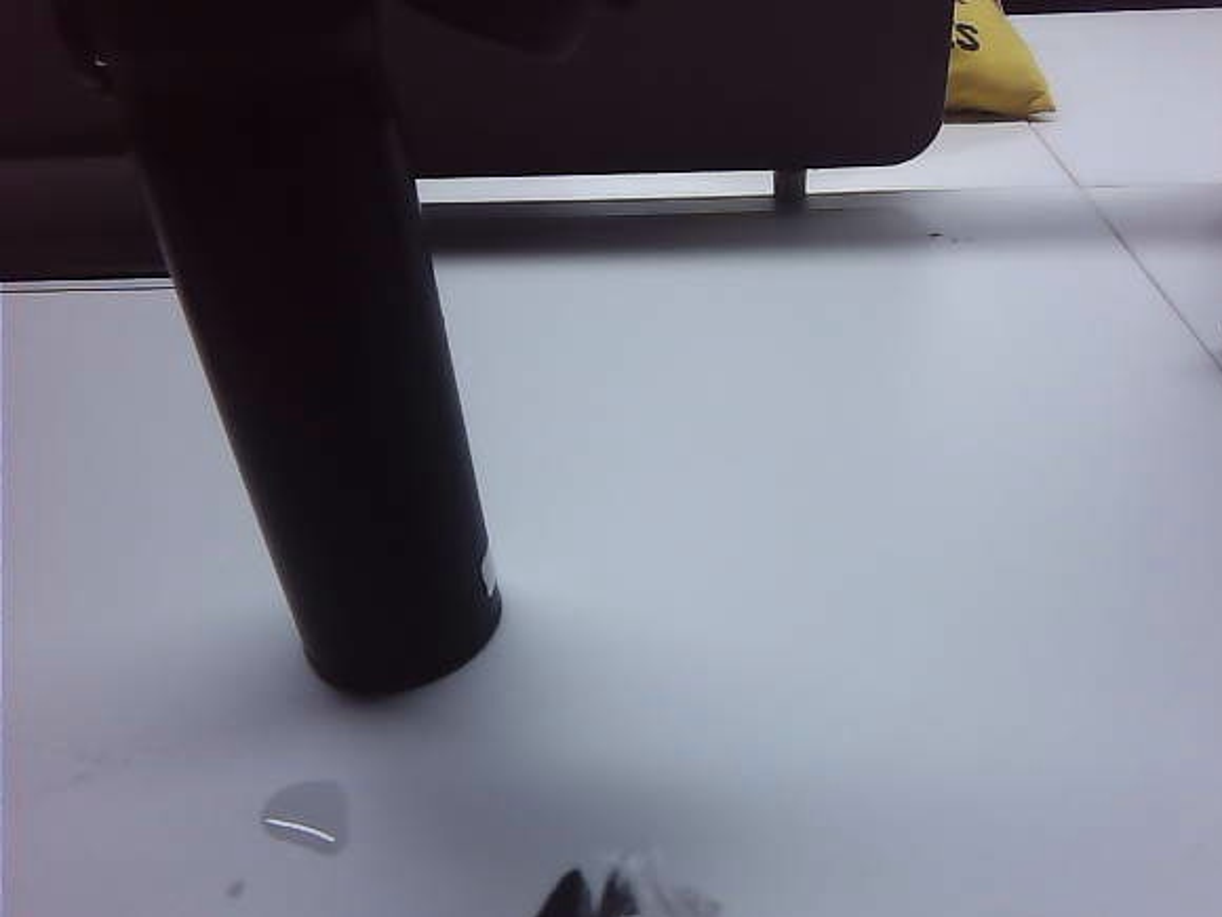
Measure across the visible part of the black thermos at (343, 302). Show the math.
True span ≈ 6.3 cm
Endpoints: (200, 358), (431, 268)
Apparent span = √((431 − 200)² + (358 − 268)²) = 248 px
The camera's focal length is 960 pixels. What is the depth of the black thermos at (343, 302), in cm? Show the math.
Depth = focal length × true span / apparent span = 960 × 6.3 / 248 = 24.4 cm
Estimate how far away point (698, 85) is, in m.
0.642
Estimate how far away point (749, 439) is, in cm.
42.4
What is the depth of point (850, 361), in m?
0.480
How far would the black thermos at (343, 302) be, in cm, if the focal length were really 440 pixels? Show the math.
Depth = focal length × true span / apparent span = 440 × 6.3 / 248 = 11.2 cm
